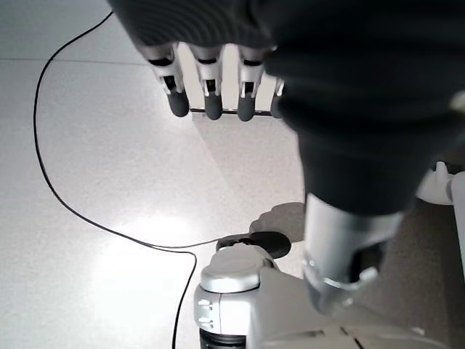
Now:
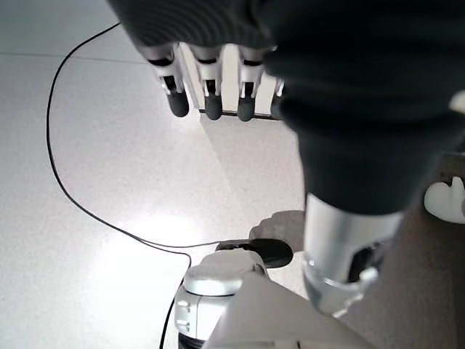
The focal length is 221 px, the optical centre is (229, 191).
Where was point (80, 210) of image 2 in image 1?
[77, 217]
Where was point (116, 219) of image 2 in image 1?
[115, 223]
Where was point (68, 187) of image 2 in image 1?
[62, 194]
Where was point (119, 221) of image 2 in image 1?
[118, 225]
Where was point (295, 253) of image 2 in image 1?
[293, 243]
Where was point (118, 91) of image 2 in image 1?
[106, 94]
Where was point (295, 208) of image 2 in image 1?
[290, 200]
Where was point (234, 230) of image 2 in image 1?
[233, 226]
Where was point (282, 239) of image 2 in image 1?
[280, 231]
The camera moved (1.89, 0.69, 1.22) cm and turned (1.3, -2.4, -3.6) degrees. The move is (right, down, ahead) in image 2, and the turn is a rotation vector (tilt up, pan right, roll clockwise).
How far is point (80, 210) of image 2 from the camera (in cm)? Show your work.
Match in image 1: (77, 217)
Lens distortion: small
With the camera's turn undone = (77, 217) rotated by (-1.3, 2.4, 3.6) degrees = (88, 212)
Disparity in x = 88 - 80 = 8 px, too small to triangulate
Depth by eye ≈ 66.8 cm
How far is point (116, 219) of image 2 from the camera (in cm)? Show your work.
Match in image 1: (115, 223)
Lens distortion: small
With the camera's turn undone = (115, 223) rotated by (-1.3, 2.4, 3.6) degrees = (124, 221)
Disparity in x = 124 - 116 = 8 px, too small to triangulate
Depth by eye ≈ 65.2 cm
